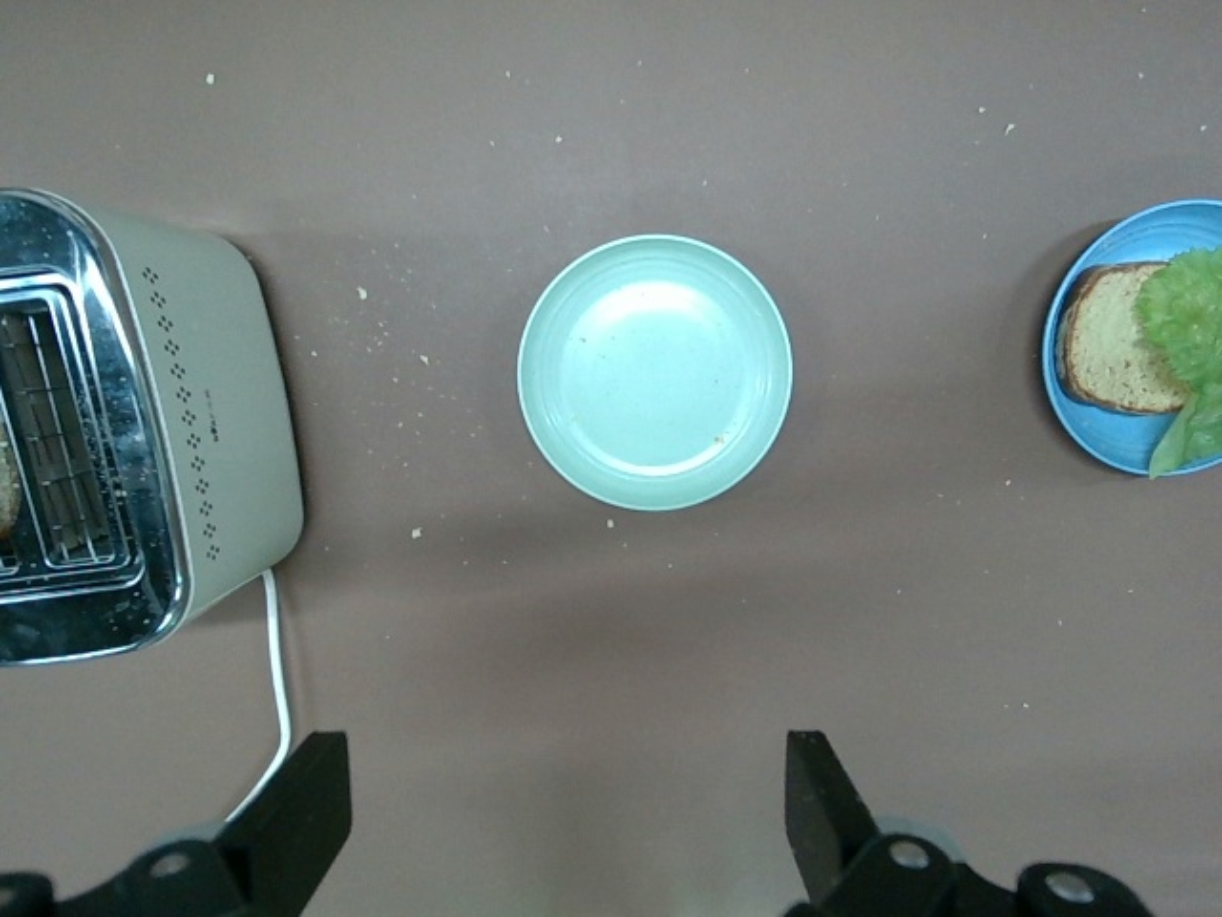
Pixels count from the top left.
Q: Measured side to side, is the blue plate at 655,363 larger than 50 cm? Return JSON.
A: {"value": false}
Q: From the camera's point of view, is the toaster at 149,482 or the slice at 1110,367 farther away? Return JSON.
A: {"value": "slice"}
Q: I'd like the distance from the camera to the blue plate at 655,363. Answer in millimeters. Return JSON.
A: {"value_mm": 550}
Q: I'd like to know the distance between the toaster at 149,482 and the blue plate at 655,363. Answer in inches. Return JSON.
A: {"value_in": 13.0}
